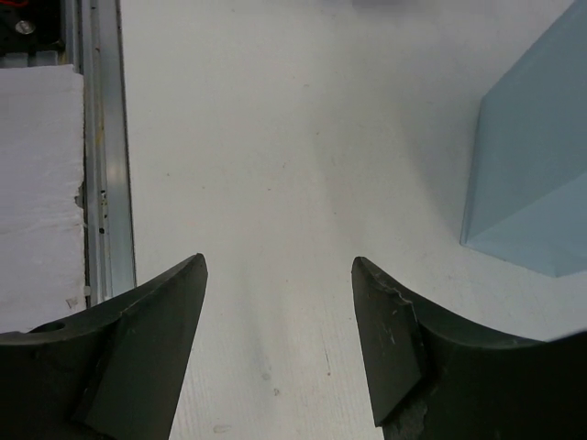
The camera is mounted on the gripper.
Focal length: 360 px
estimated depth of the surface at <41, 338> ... 6.3 cm
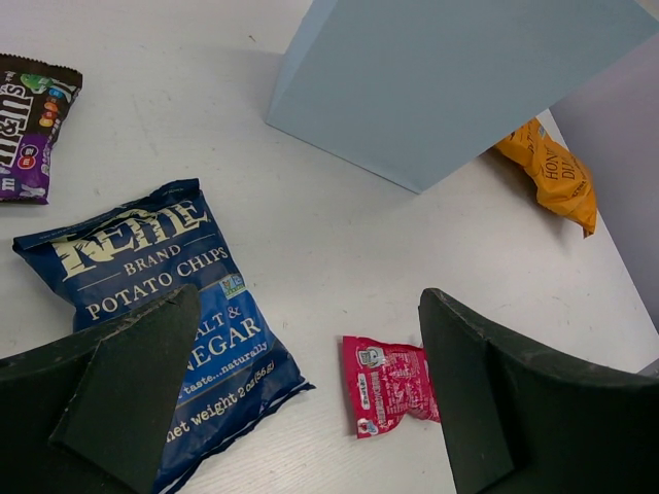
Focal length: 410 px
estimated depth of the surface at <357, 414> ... 35.3 cm
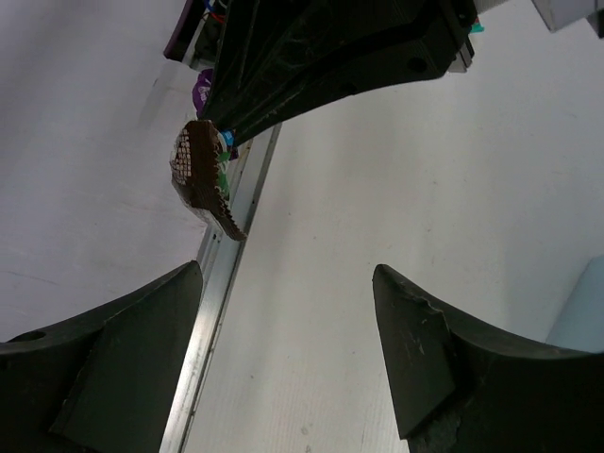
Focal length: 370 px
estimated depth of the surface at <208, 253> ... 37.7 cm
